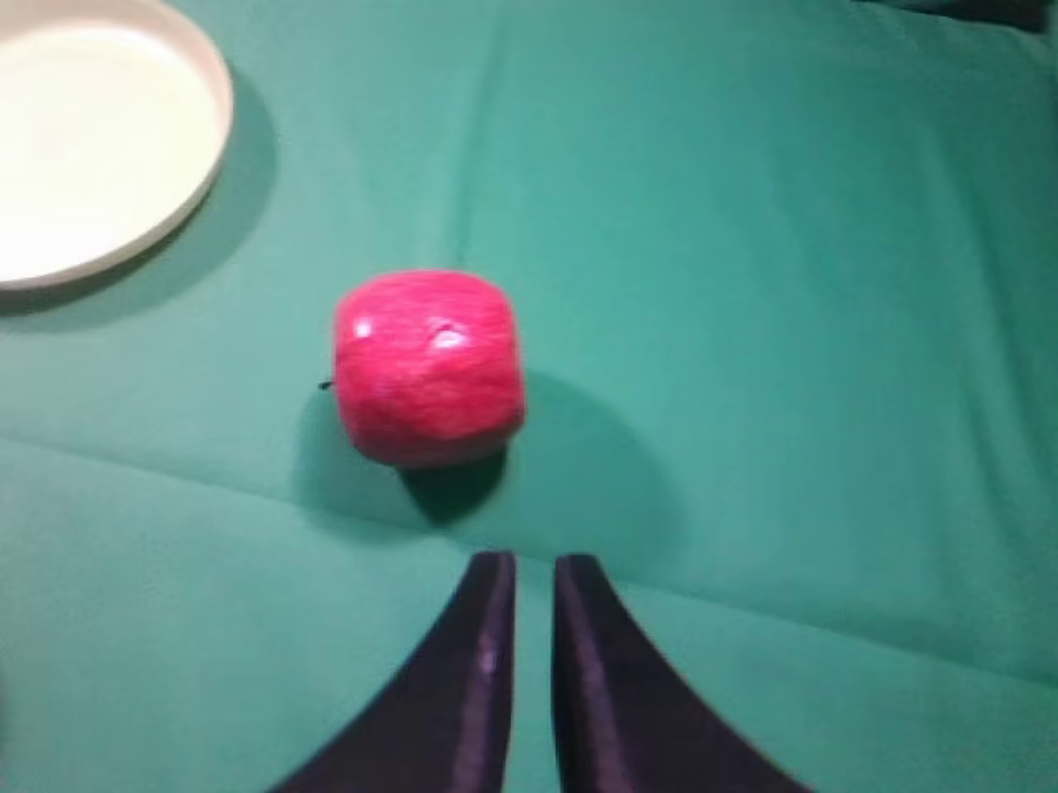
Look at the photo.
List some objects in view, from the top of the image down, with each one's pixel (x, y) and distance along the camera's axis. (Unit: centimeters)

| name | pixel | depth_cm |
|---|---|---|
| white plate | [116, 114] | 41.6 |
| red apple | [428, 374] | 27.7 |

